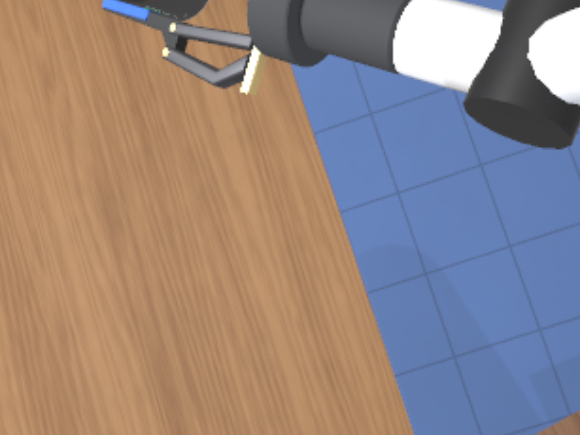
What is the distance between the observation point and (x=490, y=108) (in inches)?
18.33

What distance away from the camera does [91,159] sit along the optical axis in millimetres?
1502

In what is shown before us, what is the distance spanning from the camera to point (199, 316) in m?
1.44

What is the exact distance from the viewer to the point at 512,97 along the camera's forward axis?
1.465ft

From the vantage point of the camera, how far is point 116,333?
1451mm

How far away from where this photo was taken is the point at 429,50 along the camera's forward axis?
48.3 centimetres
